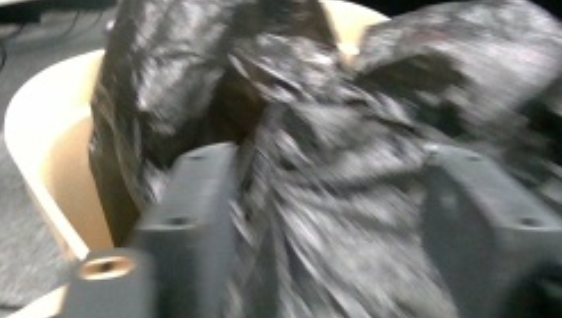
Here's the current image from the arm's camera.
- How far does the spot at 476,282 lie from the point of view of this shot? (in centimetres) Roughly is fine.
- 8 centimetres
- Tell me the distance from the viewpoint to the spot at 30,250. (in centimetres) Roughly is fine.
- 117 centimetres
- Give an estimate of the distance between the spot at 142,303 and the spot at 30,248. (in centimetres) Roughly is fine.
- 127 centimetres
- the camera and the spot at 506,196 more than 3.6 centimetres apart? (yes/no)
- yes
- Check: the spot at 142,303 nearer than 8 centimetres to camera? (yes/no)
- yes
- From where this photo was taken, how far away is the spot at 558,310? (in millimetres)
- 66 millimetres
